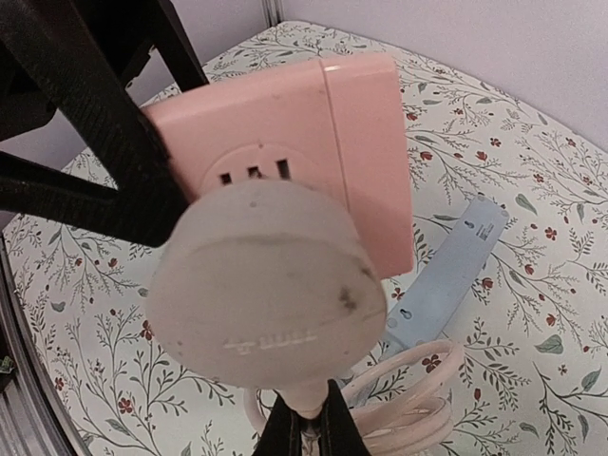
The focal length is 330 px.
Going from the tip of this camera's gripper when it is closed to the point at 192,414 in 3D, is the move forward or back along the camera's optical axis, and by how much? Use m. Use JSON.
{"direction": "forward", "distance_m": 0.135}

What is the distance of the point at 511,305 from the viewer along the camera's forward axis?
0.823ft

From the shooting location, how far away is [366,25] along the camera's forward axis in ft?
1.71

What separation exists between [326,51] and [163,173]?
0.54 metres

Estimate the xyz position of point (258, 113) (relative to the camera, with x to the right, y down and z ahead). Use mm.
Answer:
(-10, -23, 63)

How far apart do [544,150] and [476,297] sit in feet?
0.84

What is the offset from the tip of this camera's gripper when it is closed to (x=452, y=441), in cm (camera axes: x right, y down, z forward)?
(11.4, 11.6, 10.4)

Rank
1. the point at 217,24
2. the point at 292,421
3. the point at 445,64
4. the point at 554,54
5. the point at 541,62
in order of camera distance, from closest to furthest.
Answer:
the point at 292,421 < the point at 554,54 < the point at 541,62 < the point at 445,64 < the point at 217,24

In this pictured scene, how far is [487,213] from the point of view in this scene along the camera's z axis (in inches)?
10.84

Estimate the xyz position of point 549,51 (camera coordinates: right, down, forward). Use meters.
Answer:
(0.351, -0.251, 0.326)

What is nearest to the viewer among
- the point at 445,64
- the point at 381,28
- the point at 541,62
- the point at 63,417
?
the point at 63,417

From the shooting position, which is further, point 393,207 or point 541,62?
point 541,62

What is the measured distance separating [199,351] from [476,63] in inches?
22.03

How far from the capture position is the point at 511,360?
0.736ft

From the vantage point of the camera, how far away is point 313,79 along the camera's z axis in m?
0.06

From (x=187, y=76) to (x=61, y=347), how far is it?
32.5 centimetres

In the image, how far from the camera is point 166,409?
0.23 metres

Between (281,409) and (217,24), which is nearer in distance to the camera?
(281,409)

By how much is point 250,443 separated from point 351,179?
0.776ft

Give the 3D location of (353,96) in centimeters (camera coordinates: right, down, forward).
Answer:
(1.0, -2.7, 6.2)

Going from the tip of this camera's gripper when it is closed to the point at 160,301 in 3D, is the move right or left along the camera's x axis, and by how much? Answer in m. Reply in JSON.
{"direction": "left", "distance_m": 0.025}

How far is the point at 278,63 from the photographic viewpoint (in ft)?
1.65

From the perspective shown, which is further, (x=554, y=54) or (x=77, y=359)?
(x=554, y=54)

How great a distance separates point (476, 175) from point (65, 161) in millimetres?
626

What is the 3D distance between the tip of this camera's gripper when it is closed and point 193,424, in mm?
195

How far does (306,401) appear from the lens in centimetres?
7.0

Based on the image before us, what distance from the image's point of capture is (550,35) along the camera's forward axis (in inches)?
12.10
